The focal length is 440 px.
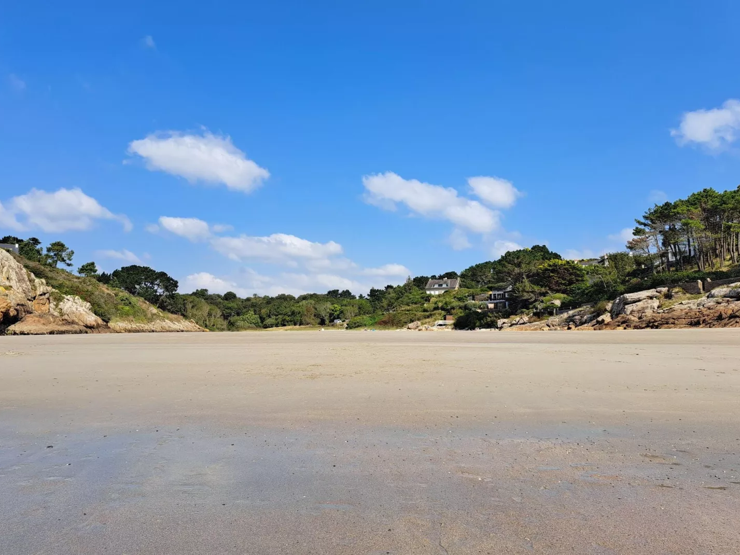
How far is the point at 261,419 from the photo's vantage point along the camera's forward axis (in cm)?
655

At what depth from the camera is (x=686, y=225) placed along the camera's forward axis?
50080 millimetres

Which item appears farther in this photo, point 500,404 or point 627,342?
point 627,342

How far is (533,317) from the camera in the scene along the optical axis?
55150mm

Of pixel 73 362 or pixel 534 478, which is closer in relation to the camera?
pixel 534 478

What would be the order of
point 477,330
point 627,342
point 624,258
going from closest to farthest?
point 627,342
point 477,330
point 624,258

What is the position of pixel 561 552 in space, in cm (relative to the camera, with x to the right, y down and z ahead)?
(123, 177, 283)

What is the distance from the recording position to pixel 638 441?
532 cm

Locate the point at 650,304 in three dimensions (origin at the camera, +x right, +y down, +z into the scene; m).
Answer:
(23.84, 2.33, 37.58)

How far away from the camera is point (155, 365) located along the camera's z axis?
486 inches

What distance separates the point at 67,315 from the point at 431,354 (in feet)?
157

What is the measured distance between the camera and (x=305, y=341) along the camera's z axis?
2512 cm

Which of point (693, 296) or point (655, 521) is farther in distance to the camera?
point (693, 296)

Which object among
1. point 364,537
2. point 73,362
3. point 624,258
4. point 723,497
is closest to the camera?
point 364,537

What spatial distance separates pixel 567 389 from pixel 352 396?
4.15 m

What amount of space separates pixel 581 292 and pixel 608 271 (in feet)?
21.2

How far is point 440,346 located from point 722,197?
52436 mm

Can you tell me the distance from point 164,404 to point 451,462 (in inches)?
209

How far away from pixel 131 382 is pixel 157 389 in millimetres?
1227

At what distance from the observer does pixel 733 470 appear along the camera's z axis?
4280mm

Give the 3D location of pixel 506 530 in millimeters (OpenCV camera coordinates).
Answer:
(976, 1817, 3148)

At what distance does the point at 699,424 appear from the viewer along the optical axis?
598cm

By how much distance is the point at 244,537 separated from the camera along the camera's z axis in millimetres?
3039
